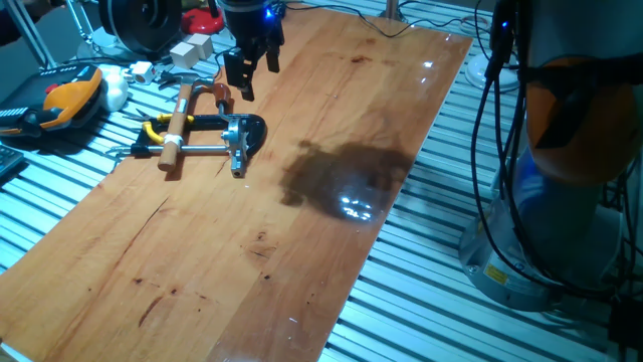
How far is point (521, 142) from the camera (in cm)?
54.8
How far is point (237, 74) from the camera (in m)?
0.74
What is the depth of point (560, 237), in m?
0.65
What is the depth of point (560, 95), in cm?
48.4
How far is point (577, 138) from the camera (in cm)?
48.6
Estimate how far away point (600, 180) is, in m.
0.50
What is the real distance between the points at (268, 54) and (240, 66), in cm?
11.7
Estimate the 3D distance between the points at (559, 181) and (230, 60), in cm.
49.9
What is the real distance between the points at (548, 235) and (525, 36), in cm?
29.4
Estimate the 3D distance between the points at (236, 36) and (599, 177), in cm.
54.2
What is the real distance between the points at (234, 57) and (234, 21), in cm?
5.4
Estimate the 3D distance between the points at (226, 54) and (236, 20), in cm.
5.4
